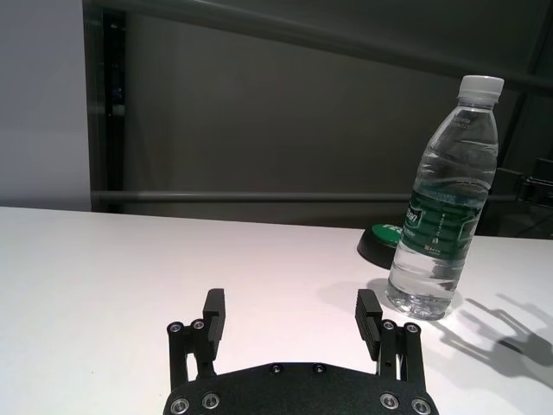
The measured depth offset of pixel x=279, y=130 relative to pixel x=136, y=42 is 7 in.
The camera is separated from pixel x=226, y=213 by 37 in.
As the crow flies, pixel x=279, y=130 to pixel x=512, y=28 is 34 in.
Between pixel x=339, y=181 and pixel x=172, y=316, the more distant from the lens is pixel x=339, y=181.
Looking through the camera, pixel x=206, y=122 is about 32 in away.
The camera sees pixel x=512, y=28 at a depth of 43 in.
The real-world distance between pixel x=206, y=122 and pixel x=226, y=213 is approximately 10 in.
